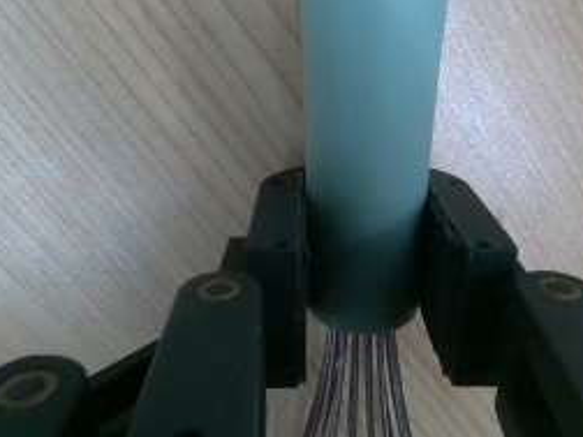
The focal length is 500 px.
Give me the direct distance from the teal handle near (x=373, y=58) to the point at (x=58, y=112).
6.4 cm.
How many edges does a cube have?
A cube has 12 edges.
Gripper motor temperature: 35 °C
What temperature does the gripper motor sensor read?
35 °C
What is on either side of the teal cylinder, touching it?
black gripper fingers
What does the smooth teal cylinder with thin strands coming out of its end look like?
a whisk handle
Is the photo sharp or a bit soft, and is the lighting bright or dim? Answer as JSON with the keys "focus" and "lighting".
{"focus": "a bit soft", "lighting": "dim"}
